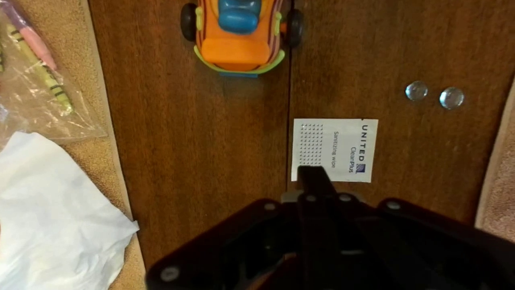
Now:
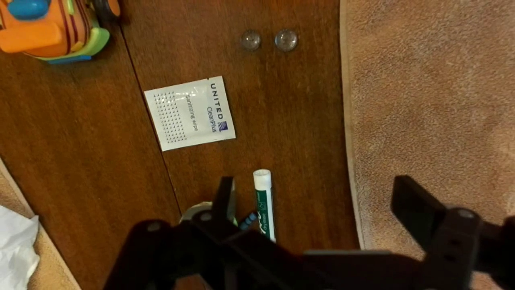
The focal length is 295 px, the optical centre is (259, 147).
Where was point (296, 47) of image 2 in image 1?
[458, 106]
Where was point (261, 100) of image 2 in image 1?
[405, 151]
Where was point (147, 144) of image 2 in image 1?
[275, 171]
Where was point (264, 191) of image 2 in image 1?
hidden
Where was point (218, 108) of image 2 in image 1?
[361, 150]
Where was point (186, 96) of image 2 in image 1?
[335, 132]
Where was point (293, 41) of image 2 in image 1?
[460, 100]
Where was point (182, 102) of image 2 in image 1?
[329, 137]
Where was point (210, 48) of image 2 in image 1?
[373, 90]
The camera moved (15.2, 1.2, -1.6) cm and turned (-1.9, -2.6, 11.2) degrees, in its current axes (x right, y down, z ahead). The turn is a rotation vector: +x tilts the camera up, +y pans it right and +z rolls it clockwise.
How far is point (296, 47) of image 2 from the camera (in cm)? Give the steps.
In image 1: (458, 106)
Lens distortion: small
With the camera's turn undone = (458, 106) rotated by (1.9, 2.6, -11.2) degrees = (466, 54)
Parallax in x = 466 - 296 = 170 px
Pixels from centre = 466 - 259 = 207 px
Depth = (focal length * move right - pixels from centre * move ahead) / parallax = (295 * 15.2 - 207 * (-1.6)) / 170 = (4484 - (-331.2)) / 170 = 4815.2 / 170 = 28.3 cm
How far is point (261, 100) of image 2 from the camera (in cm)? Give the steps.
In image 1: (405, 151)
Lens distortion: small
With the camera's turn undone = (405, 151) rotated by (1.9, 2.6, -11.2) degrees = (419, 111)
Parallax in x = 419 - 261 = 158 px
Pixels from centre = 419 - 259 = 160 px
Depth = (focal length * move right - pixels from centre * move ahead) / parallax = (295 * 15.2 - 160 * (-1.6)) / 158 = (4484 - (-256)) / 158 = 4740 / 158 = 30.0 cm
